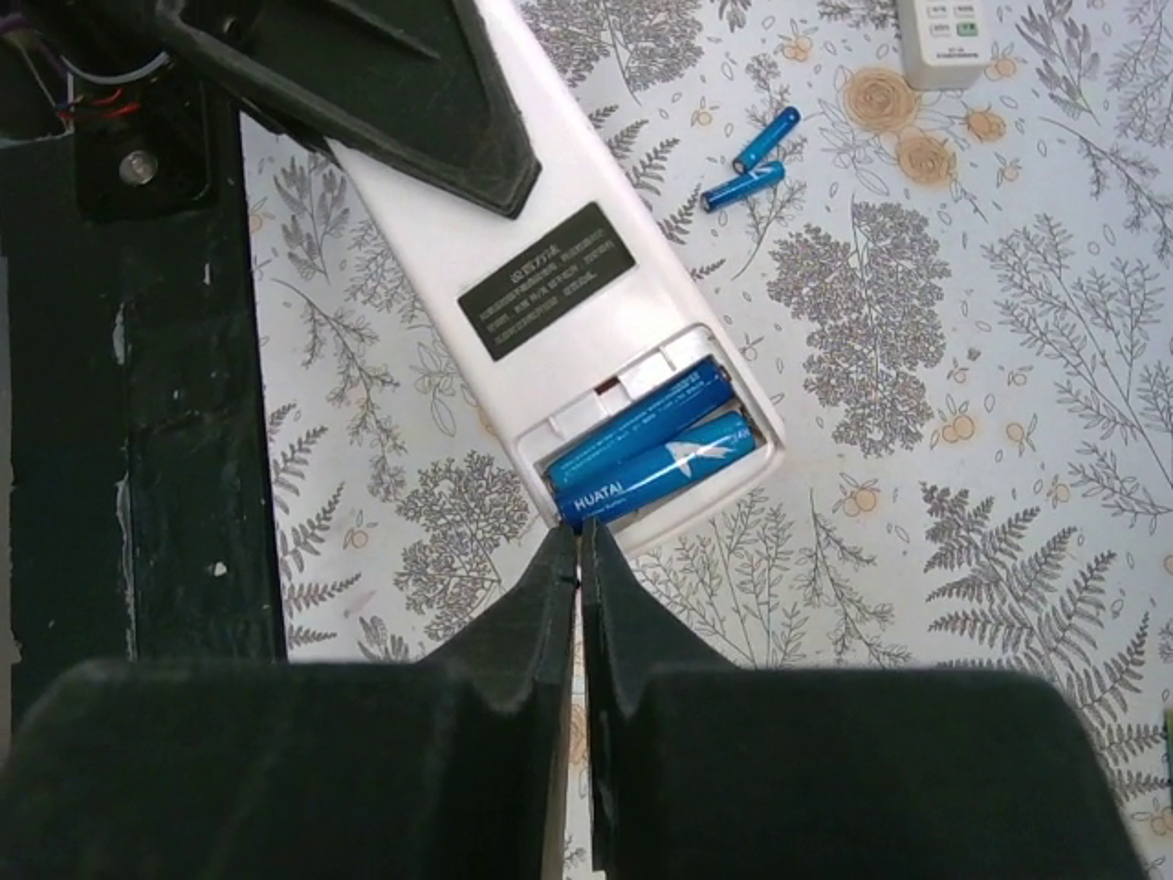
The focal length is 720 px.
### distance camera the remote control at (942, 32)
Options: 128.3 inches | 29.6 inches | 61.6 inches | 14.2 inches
14.2 inches

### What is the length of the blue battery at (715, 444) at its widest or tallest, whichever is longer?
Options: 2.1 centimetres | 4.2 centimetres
4.2 centimetres

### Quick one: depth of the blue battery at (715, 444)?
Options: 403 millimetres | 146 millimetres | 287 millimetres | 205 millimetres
146 millimetres

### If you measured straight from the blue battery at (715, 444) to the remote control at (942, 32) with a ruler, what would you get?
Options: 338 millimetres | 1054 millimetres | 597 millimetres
338 millimetres

